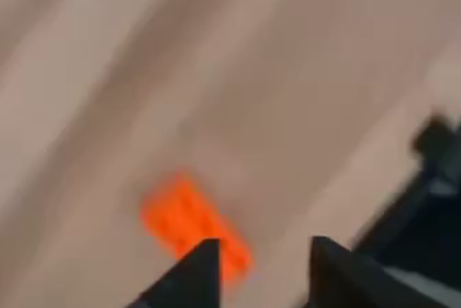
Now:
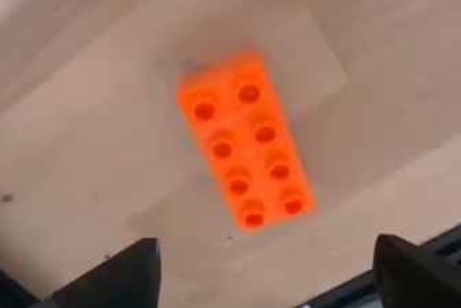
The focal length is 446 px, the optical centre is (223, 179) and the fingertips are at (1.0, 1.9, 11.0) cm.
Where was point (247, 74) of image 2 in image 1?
[185, 190]
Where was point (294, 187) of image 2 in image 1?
[235, 253]
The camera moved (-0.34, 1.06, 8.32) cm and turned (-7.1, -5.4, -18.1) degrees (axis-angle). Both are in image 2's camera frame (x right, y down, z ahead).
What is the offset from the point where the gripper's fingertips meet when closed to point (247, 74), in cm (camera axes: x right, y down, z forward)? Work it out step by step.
Match in image 1: (185, 190)
Lens distortion: small
With the camera's turn undone = (185, 190) rotated by (7.1, 5.4, 18.1) degrees = (234, 130)
Disparity in y = 130 - 74 = 56 px
Pixels from centre = 130 - 179 = -49 px
Depth = (focal length × move down - pixels from centre × move ahead) / disparity = (446 × 1.06 - (-49) × 8.32) / 56 = (472.76 - (-407.68)) / 56 = 880.44 / 56 = 15.7 cm
Right of the camera = (x - centre x) × depth / focal length = (247 - 223) × 15.7 / 446 = 0.8 cm
Down from the camera = (y - centre y) × depth / focal length = (74 - 179) × 15.7 / 446 = -3.7 cm
Offset = (right, down, depth) - fingertips = (0.8, -3.7, 15.7) - (1.0, 1.9, 11.0) = (-0.2, -5.6, 4.7) cm
Is that point where the fingertips would close? no
